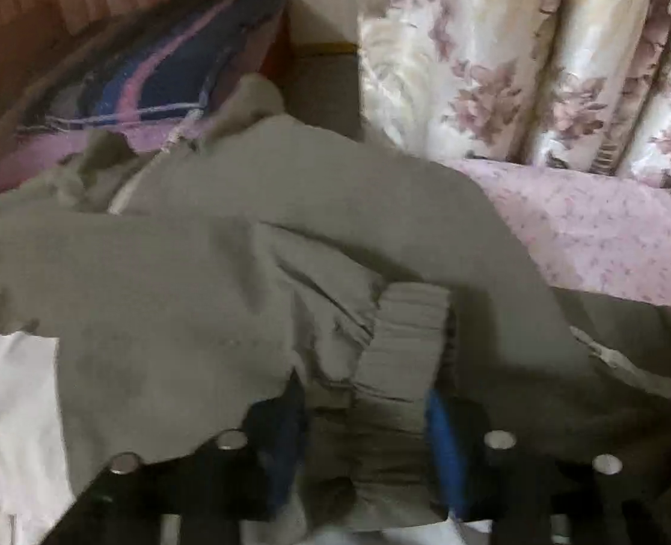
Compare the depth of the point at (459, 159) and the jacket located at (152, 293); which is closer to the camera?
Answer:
the jacket located at (152, 293)
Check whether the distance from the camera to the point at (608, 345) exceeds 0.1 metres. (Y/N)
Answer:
Y
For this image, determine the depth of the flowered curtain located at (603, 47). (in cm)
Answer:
15.6 centimetres
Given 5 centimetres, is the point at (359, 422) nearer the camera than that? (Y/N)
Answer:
N
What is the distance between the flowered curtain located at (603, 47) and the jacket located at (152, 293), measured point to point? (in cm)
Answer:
29.3 centimetres
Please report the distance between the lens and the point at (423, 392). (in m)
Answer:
0.108 metres
